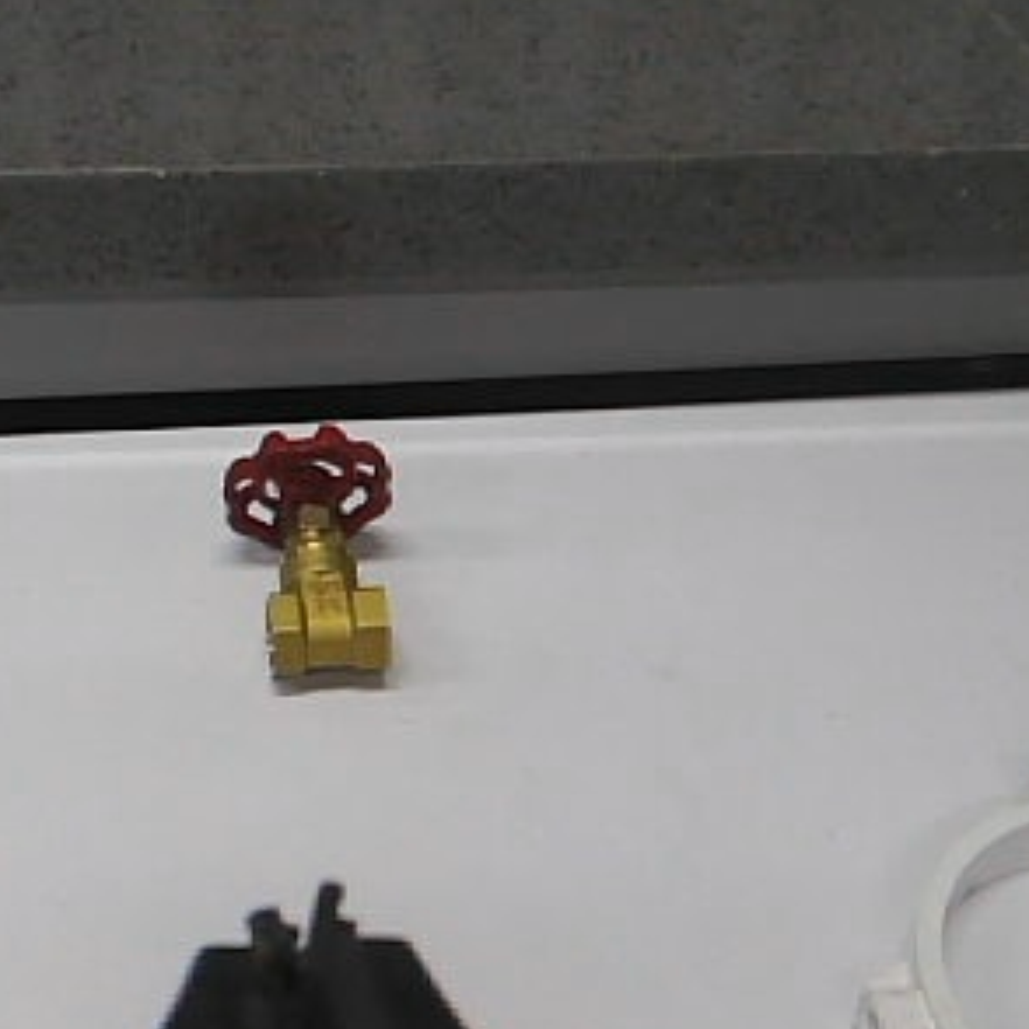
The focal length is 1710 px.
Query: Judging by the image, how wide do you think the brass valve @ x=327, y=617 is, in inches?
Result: about 1.1 inches
